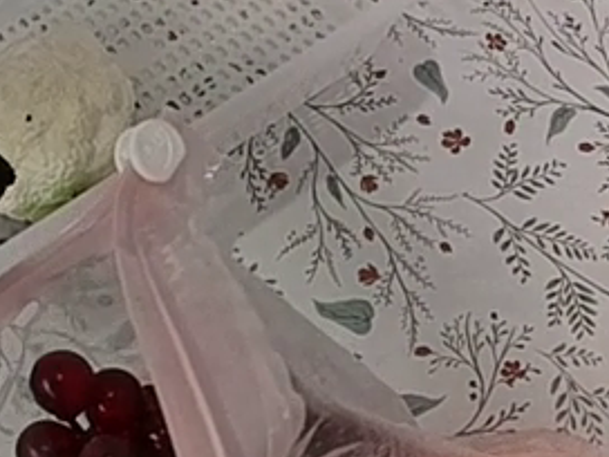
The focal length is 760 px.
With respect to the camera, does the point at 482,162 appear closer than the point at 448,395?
No

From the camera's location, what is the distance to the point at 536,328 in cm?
41.0

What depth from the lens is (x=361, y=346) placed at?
1.344 feet

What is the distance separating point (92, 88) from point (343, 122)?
153 mm

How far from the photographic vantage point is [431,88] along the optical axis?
46.9 centimetres

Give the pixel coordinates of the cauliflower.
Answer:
(45, 119)

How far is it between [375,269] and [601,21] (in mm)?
239

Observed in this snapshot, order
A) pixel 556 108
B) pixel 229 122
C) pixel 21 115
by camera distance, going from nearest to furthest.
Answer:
pixel 229 122
pixel 21 115
pixel 556 108

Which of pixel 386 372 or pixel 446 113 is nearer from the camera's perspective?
pixel 386 372

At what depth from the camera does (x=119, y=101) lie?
0.41 meters

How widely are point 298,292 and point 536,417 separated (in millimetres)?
148

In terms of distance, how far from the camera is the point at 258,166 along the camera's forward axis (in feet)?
1.48

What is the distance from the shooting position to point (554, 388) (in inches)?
15.63

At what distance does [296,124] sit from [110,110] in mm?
116

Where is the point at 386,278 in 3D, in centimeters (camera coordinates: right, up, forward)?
(4.5, -2.8, 42.4)

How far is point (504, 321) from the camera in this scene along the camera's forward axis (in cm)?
41.2

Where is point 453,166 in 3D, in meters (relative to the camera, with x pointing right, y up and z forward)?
(0.089, 0.035, 0.448)

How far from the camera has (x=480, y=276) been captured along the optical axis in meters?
0.42
